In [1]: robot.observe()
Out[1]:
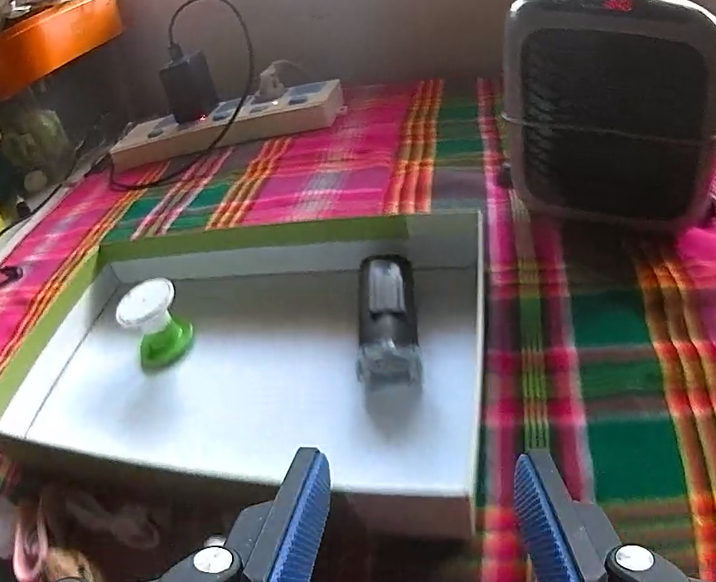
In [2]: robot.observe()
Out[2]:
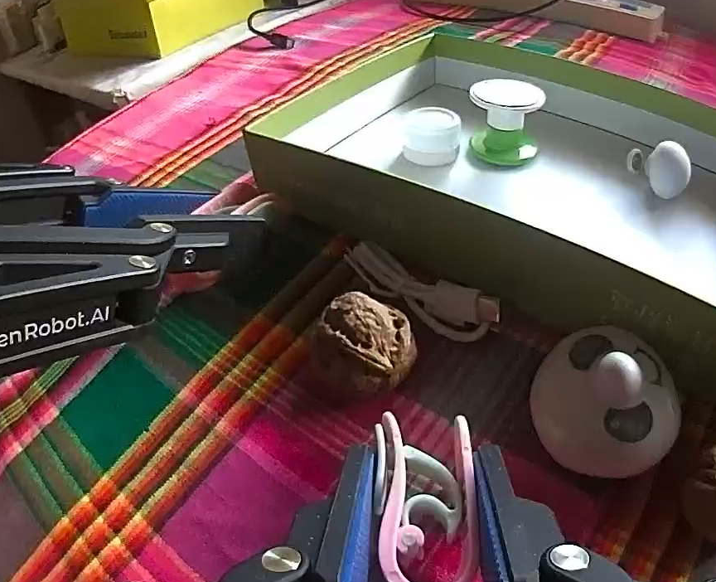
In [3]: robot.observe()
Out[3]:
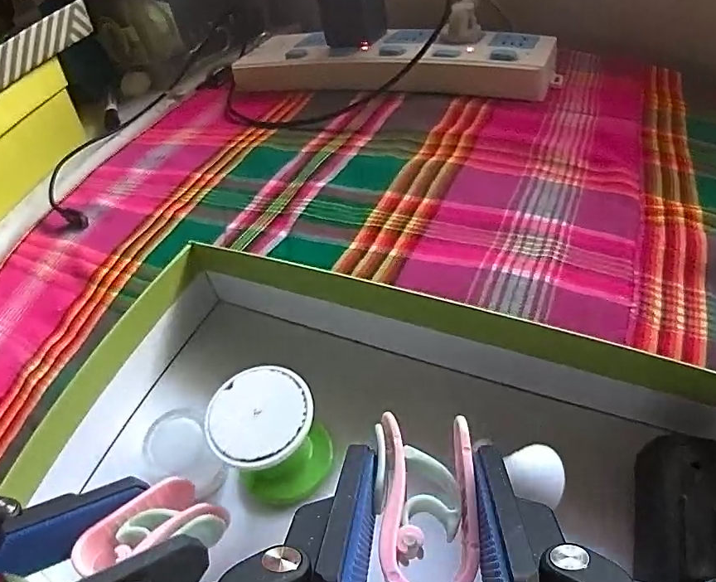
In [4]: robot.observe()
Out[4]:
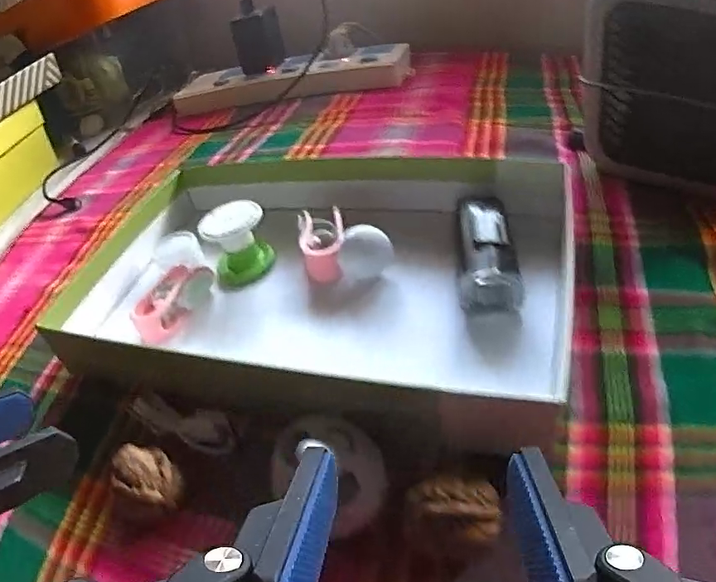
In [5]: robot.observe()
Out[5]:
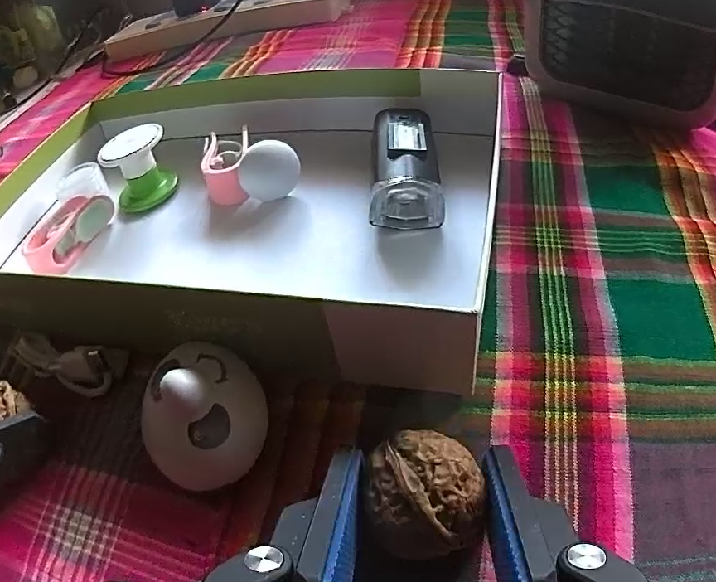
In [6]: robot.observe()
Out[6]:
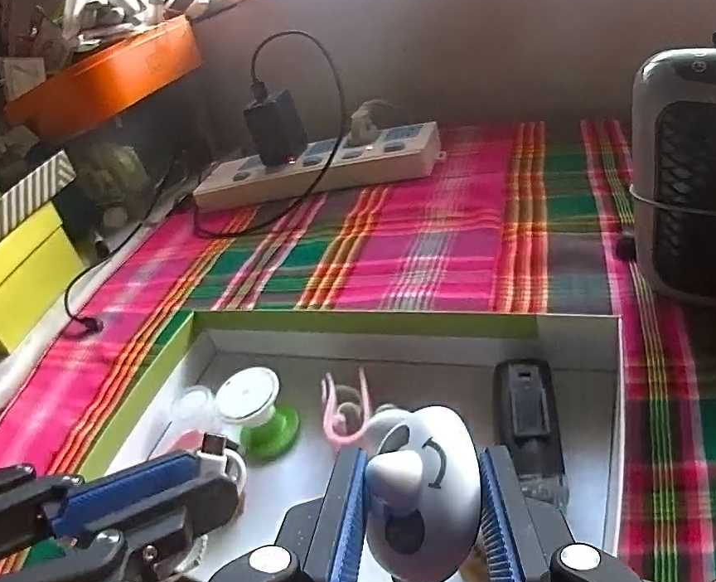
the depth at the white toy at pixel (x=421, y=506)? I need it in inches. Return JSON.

{"value_in": 4.0}

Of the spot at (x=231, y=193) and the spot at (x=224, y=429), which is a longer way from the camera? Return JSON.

{"value": "spot at (x=231, y=193)"}

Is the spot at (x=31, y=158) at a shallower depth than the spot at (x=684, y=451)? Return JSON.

{"value": false}

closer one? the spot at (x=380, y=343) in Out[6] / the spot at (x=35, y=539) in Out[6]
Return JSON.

{"value": "spot at (x=35, y=539) in Out[6]"}

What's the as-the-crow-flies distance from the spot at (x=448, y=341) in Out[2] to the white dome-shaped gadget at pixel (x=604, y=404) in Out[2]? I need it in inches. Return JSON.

{"value_in": 2.2}

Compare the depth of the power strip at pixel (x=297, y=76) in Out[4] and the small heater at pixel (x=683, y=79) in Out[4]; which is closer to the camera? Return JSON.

{"value": "small heater"}

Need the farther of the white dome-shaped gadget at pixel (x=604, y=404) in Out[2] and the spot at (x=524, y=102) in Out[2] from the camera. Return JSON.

{"value": "spot at (x=524, y=102) in Out[2]"}

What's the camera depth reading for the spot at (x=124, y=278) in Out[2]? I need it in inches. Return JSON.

{"value_in": 4.2}

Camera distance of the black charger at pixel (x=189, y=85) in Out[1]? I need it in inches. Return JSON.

{"value_in": 18.4}

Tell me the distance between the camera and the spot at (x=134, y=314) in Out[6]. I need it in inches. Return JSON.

{"value_in": 15.7}

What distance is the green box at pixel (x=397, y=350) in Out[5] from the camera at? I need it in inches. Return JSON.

{"value_in": 5.1}

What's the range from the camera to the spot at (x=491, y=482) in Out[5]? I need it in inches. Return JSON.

{"value_in": 4.0}

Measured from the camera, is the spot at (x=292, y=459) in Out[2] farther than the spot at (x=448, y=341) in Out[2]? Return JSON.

{"value": false}

